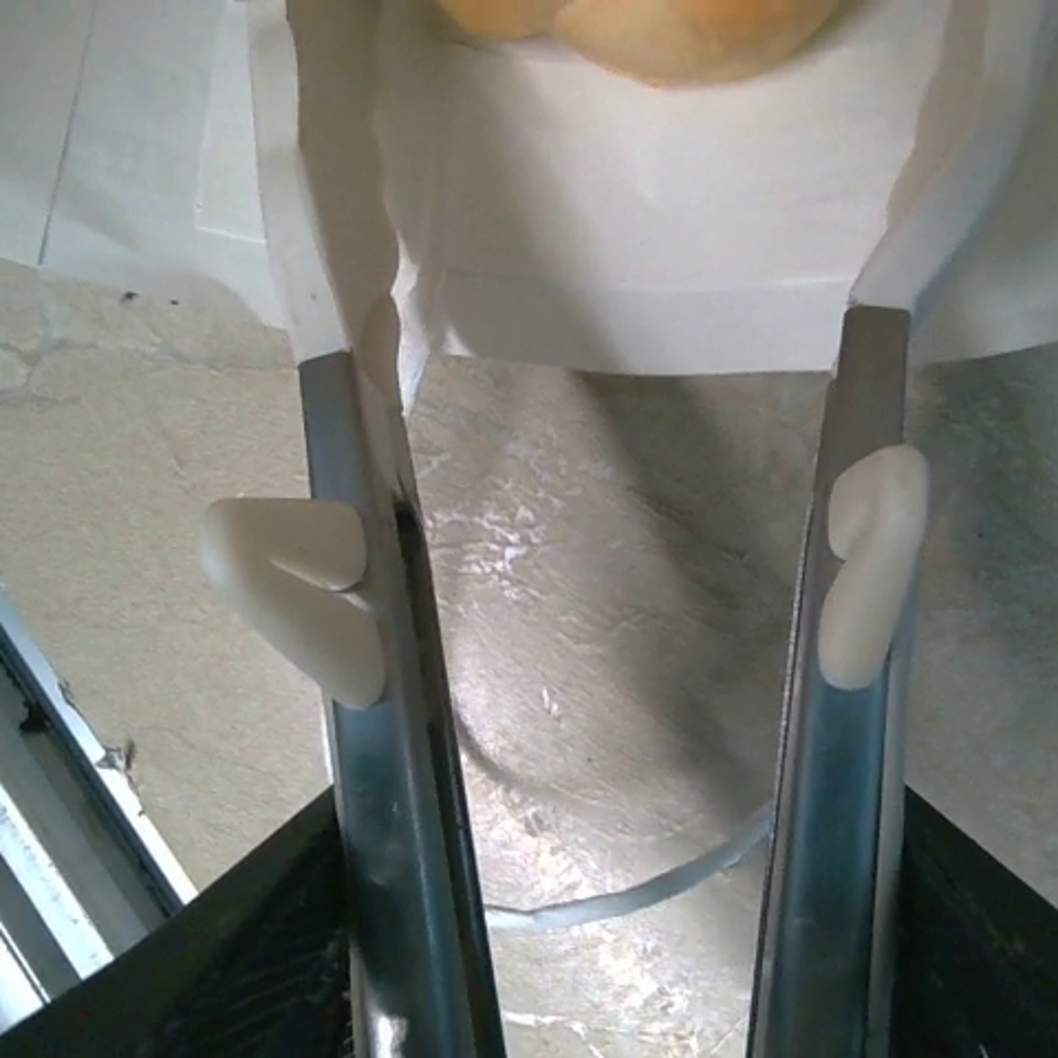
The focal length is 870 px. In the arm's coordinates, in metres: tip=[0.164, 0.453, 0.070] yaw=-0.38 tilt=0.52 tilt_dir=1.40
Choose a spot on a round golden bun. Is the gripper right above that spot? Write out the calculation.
Round golden bun: pixel (660, 42)
Going straight down, the gripper lands at: (653, 713)
Gap right in the image ≈ 0.003 m
Gap up in the image ≈ 0.108 m
Image right, in the arm's axes = (cos(yaw), sin(yaw)) = (cos(-0.38), sin(-0.38)) = (0.929, -0.371)
Image up, in the arm's axes = (-sin(yaw), cos(yaw)) = (0.371, 0.929)
Move = gap right · image right + gap up · image up = 0.003 · (0.929, -0.371) + 0.108 · (0.371, 0.929) = (0.043, 0.099) m
Target = tip + move = (0.164, 0.453) + (0.043, 0.099) = (0.207, 0.552) m
Length of the move = √(0.043² + 0.099²) = 0.108 m
Lined up (within 0.02 m)? 0.108 ≥ 0.02, so no
